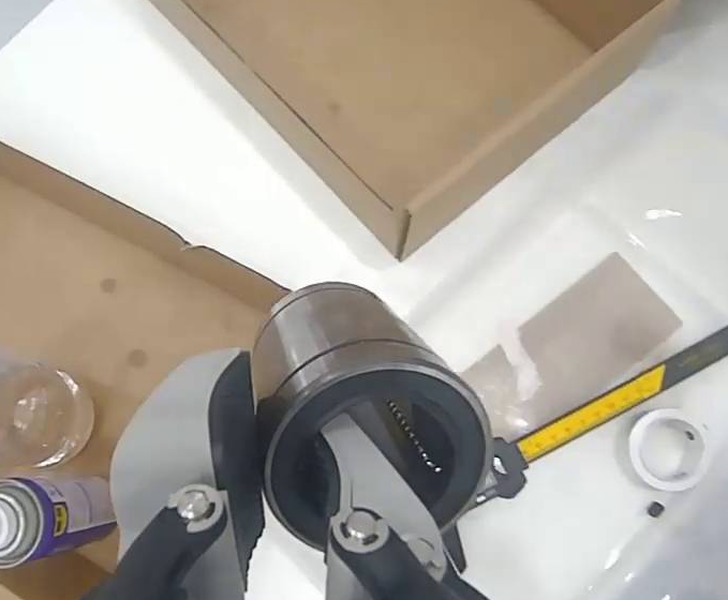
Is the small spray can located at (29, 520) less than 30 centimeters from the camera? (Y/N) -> Y
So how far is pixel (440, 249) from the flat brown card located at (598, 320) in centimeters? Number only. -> 10.9
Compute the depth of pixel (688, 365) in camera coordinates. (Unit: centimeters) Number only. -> 33.6
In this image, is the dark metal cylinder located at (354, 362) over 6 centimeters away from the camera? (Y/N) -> Y
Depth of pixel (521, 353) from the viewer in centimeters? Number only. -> 34.2
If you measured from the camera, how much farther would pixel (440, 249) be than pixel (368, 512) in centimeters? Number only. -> 27.0
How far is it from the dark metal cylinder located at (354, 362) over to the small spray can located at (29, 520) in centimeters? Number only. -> 18.9
